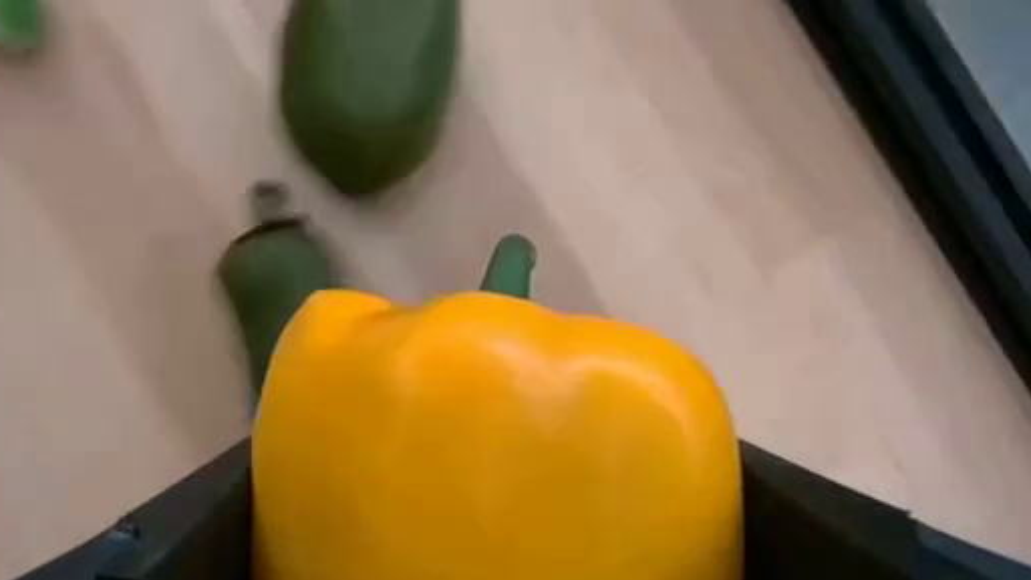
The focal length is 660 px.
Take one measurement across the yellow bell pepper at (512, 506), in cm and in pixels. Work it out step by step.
Actual size ≈ 6.2 cm
Opposite edges: (254, 506), (742, 506)
Apparent size = 742 - 254 = 488 px
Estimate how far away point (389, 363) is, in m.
0.075
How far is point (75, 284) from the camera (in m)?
0.225
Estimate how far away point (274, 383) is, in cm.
8.4
